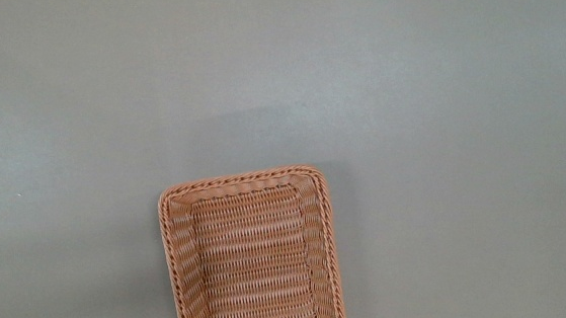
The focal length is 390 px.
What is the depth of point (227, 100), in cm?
60.2
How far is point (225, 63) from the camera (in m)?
0.596
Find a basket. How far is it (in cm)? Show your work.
Location: (249, 237)
Edges: (175, 298), (338, 271)
Span in the image = √((338 − 175)² + (298 − 271)²) = 165 px
Real span ≈ 24.1 cm
Depth = focal length × real span ÷ span in the image = 390 × 24.1 ÷ 165 = 57.0 cm
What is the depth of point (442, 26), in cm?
58.9
